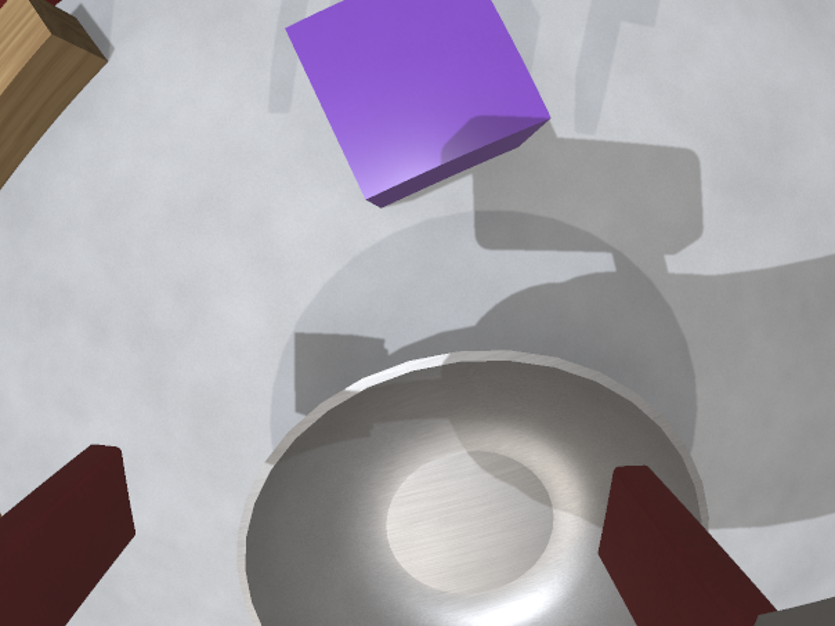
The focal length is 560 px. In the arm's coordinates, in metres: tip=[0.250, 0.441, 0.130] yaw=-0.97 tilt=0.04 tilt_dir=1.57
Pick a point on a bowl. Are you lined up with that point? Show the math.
Bowl: pixel (454, 516)
Going straight down, the gripper lands at: (387, 391)
Offset right in the picture ≈ 0.026 m
Offset up in the picture ≈ -0.059 m
Picture right, in the arm's axes = (cos(yaw), sin(yaw)) = (cos(-0.97), sin(-0.97)) = (0.565, -0.825)
Picture up, in the arm's axes = (-sin(yaw), cos(yaw)) = (0.825, 0.565)
Move = offset right × picture right + offset up × picture up = 0.026 × (0.565, -0.825) + (-0.059) × (0.825, 0.565) = (-0.034, -0.055) m
Goal = tip + move = (0.250, 0.441) + (-0.034, -0.055) = (0.216, 0.386) m
Distance to move = √((-0.034)² + (-0.055)²) = 0.065 m
Lined up (within 0.02 m)? 0.065 ≥ 0.02, so no
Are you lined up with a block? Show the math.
Block: pixel (416, 89)
Going straight down, the gripper lands at: (387, 391)
Offset right in the picture ≈ 0.006 m
Offset up in the picture ≈ 0.089 m
Picture right, in the arm's axes = (cos(yaw), sin(yaw)) = (cos(-0.97), sin(-0.97)) = (0.565, -0.825)
Picture up, in the arm's axes = (-sin(yaw), cos(yaw)) = (0.825, 0.565)
Move = offset right × picture right + offset up × picture up = 0.006 × (0.565, -0.825) + 0.089 × (0.825, 0.565) = (0.077, 0.045) m
Goal = tip + move = (0.250, 0.441) + (0.077, 0.045) = (0.327, 0.486) m
Distance to move = √(0.077² + 0.045²) = 0.089 m
Lined up (within 0.02 m)? 0.089 ≥ 0.02, so no
